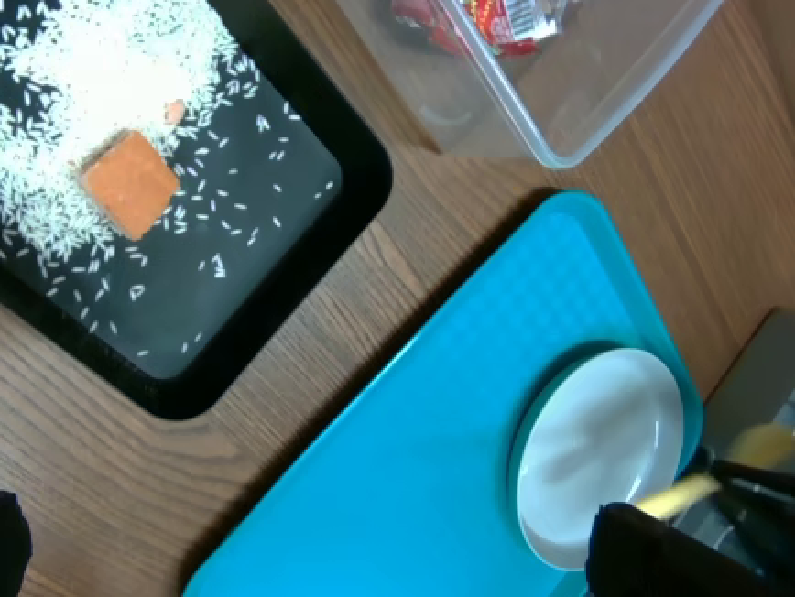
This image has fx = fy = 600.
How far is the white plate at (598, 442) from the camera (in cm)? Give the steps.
Physical size ≈ 17.5 cm
Opposite edges: (519, 521), (671, 375)
Size in the image = √((671 − 519)² + (521 − 375)²) = 211 px
Distance from the camera = focal length × physical size / size in the image = 600 × 17.5 / 211 = 49.8 cm
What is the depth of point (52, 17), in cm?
27.9
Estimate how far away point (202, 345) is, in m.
0.339
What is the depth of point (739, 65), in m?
0.485
